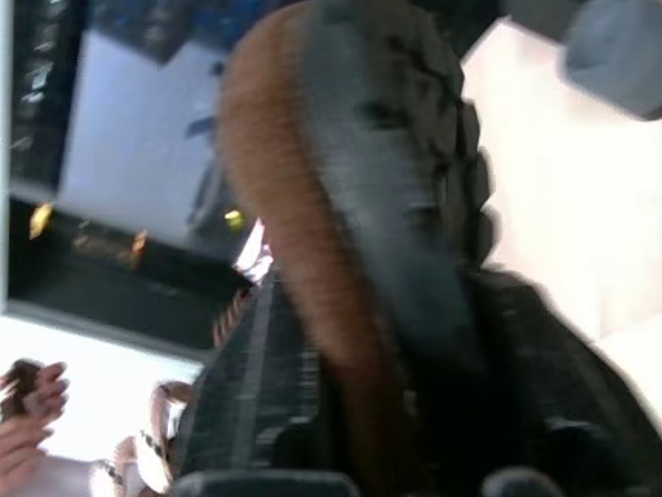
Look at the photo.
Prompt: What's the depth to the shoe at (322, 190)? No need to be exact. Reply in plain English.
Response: Looking through the camera, the shoe at (322, 190) is about 7 cm away.

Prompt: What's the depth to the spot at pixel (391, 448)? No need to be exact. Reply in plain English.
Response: Looking through the camera, the spot at pixel (391, 448) is about 7 cm away.

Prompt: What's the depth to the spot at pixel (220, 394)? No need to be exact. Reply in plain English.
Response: Looking through the camera, the spot at pixel (220, 394) is about 6 cm away.

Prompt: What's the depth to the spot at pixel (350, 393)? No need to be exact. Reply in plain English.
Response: Looking through the camera, the spot at pixel (350, 393) is about 7 cm away.

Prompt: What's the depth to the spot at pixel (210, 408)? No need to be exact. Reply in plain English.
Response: Looking through the camera, the spot at pixel (210, 408) is about 6 cm away.

